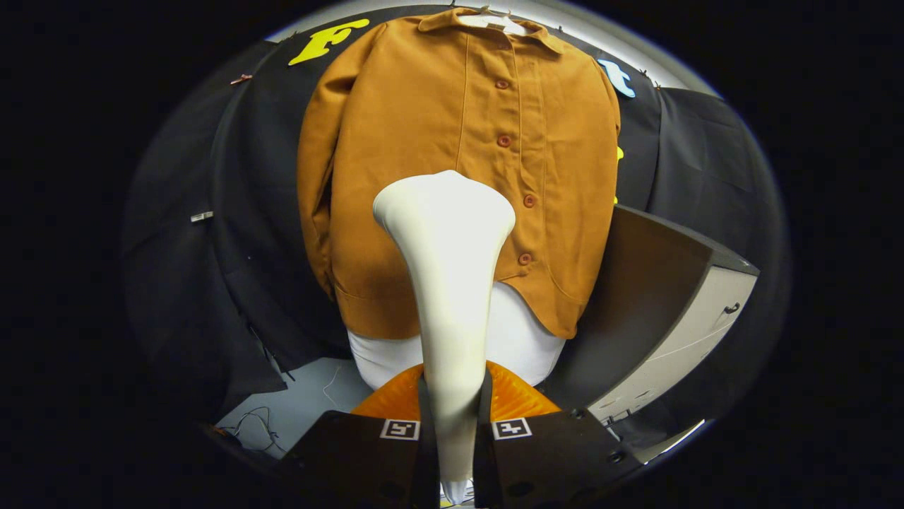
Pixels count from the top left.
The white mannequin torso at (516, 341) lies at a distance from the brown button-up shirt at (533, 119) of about 341 mm.
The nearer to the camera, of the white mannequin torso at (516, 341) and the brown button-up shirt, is the brown button-up shirt.
